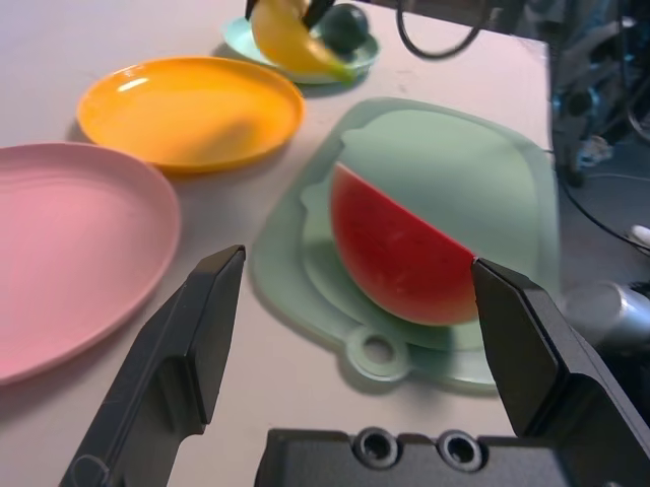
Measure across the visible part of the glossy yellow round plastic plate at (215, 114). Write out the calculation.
Real span ≈ 20.0 cm
Edge pixels: (77, 114), (303, 114)
Apparent span = 303 - 77 = 226 px
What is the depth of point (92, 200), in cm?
30.4
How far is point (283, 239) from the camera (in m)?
0.301
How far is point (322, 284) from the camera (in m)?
0.275
